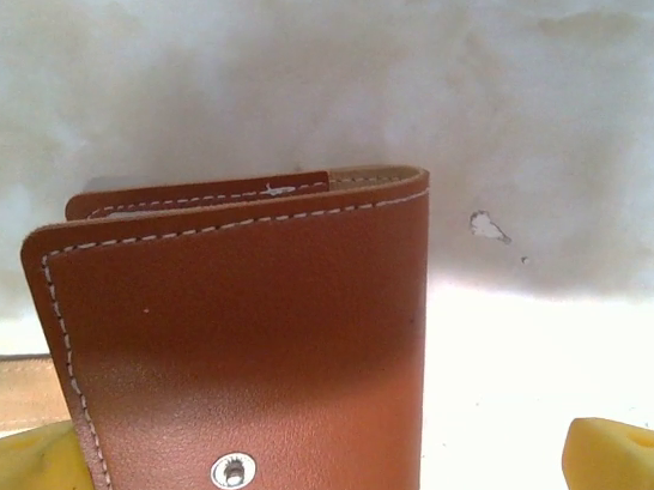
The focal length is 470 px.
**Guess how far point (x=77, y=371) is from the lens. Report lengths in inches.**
3.1 in

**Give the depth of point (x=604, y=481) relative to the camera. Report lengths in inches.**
3.1 in

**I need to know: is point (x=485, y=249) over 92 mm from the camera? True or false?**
True

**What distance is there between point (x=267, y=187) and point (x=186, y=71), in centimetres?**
2.9 cm

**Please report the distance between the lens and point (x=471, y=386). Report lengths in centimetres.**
13.0 cm

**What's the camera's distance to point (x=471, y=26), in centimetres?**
9.8 cm

